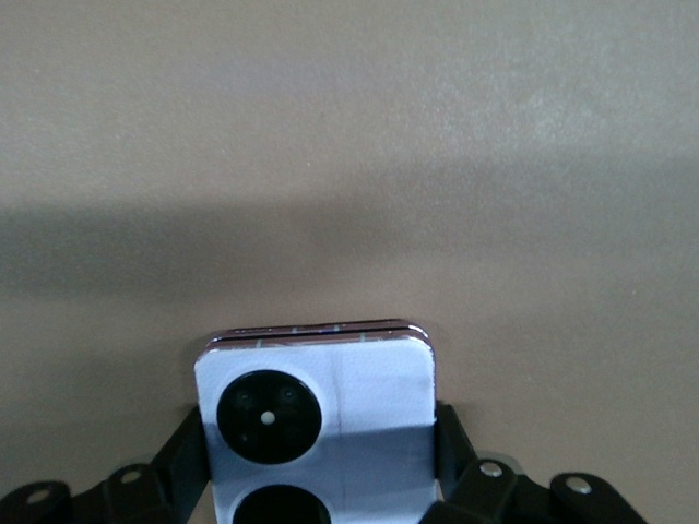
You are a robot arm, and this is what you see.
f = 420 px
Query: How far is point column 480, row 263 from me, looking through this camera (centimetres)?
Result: 13.6 centimeters
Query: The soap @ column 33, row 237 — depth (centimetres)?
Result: I don't see any soap in this image.
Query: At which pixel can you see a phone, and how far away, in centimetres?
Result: column 321, row 420, 12.7 centimeters
